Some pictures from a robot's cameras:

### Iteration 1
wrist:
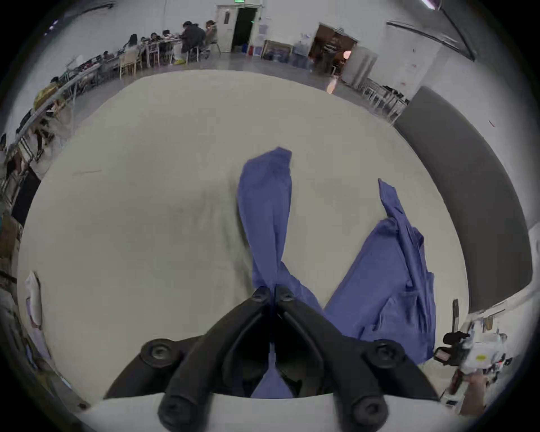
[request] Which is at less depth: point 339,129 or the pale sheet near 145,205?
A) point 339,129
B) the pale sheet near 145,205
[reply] B)
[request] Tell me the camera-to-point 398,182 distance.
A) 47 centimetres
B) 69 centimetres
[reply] A)
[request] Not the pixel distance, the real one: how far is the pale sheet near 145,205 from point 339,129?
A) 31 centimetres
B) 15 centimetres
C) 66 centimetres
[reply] C)

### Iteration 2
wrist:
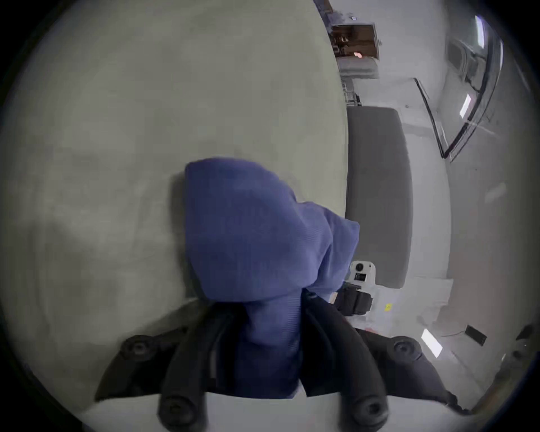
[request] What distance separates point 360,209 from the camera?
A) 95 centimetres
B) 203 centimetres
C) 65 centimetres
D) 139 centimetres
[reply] A)
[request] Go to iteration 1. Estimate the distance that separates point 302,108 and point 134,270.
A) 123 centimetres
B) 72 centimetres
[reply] B)
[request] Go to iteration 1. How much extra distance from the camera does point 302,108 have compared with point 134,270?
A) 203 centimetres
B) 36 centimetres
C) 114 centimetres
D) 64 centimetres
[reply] B)
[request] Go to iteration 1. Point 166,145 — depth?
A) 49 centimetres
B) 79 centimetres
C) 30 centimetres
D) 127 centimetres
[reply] C)
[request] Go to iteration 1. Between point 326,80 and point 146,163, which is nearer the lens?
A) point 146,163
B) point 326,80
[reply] A)
